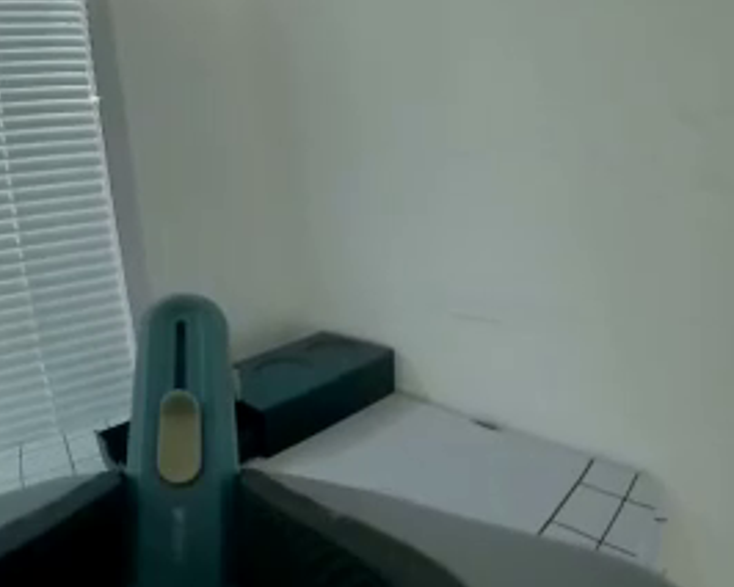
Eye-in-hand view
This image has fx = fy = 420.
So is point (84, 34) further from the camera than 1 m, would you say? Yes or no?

no

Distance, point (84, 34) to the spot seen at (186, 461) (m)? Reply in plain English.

About 0.678 m.

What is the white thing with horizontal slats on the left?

A window blind

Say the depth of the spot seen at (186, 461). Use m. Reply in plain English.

0.094 m from the camera.

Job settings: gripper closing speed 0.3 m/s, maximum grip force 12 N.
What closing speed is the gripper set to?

0.3 m/s

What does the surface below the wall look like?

It's a white surface with dark grid lines on parts of it.

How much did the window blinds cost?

I can't tell the price of the blinds from a photo.

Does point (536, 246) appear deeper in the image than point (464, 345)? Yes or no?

no

